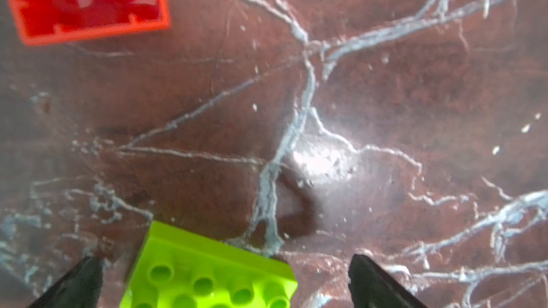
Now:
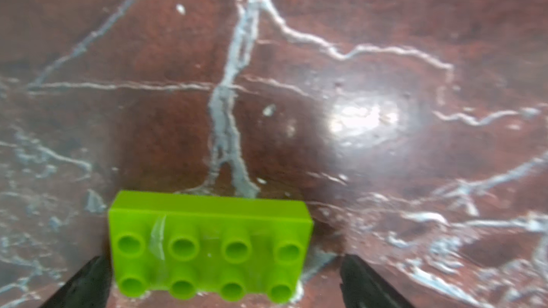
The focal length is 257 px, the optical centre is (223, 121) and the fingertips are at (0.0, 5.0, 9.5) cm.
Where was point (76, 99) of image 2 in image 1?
[157, 161]
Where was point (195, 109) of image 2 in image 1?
[249, 178]
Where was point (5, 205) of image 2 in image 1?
[63, 246]
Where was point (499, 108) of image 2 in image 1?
[446, 194]
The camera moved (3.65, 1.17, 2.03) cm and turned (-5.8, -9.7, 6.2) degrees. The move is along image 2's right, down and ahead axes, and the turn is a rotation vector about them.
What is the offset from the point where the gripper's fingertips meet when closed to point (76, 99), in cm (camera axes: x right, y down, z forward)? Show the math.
Match in image 1: (157, 161)
Lens distortion: small
Corrected for the turn = (157, 161) rotated by (5.8, 9.7, -6.2) degrees = (205, 138)
Disparity in x = 205 - 76 = 129 px
Pixels from centre = 205 - 223 = -18 px
Depth = (focal length * move right - pixels from centre * move ahead) / disparity = (257 * 3.65 - (-18) * 2.03) / 129 = (938.05 - (-36.54)) / 129 = 974.59 / 129 = 7.6 cm
Right of the camera = (x - centre x) * depth / focal length = (76 - 223) * 7.6 / 257 = -4.3 cm
Down from the camera = (y - centre y) * depth / focal length = (99 - 121) * 7.6 / 257 = -0.7 cm
Offset = (right, down, depth) - fingertips = (-4.3, -0.7, 7.6) - (0.0, 5.0, 9.5) = (-4.3, -5.7, -1.9) cm
Would closing now pinch that exact spot? no
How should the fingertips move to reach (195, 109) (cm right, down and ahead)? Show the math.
Match in image 1: (249, 178)
Lens distortion: small
Corrected for the turn = (249, 178) rotated by (5.8, 9.7, -6.2) degrees = (298, 147)
Disparity in x = 298 - 195 = 103 px
Pixels from centre = 298 - 223 = 75 px
Depth = (focal length * move right - pixels from centre * move ahead) / disparity = (257 * 3.65 - 75 * 2.03) / 103 = (938.05 - 152.25) / 103 = 785.8 / 103 = 7.6 cm
Right of the camera = (x - centre x) * depth / focal length = (195 - 223) * 7.6 / 257 = -0.8 cm
Down from the camera = (y - centre y) * depth / focal length = (109 - 121) * 7.6 / 257 = -0.4 cm
Offset = (right, down, depth) - fingertips = (-0.8, -0.4, 7.6) - (0.0, 5.0, 9.5) = (-0.8, -5.4, -1.9) cm
Would closing now pinch that exact spot? no
